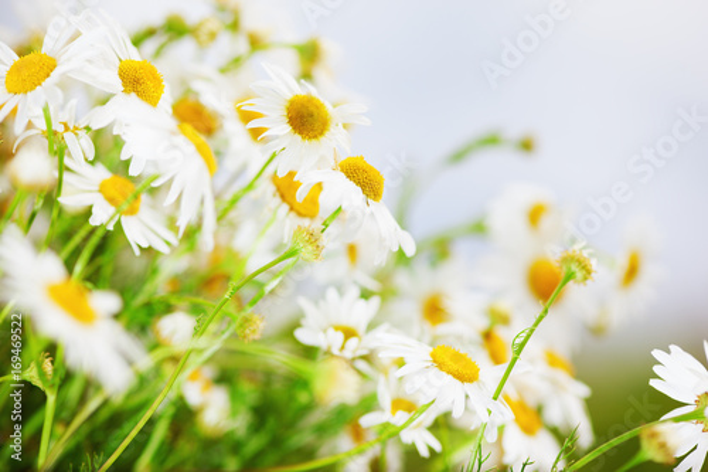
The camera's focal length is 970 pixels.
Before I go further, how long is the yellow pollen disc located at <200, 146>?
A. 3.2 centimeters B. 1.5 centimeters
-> B
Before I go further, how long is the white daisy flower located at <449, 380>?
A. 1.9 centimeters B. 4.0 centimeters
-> B
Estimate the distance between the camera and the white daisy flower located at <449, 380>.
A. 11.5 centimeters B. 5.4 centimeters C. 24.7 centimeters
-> C
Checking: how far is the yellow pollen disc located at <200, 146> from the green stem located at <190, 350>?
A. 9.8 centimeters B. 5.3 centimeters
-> B
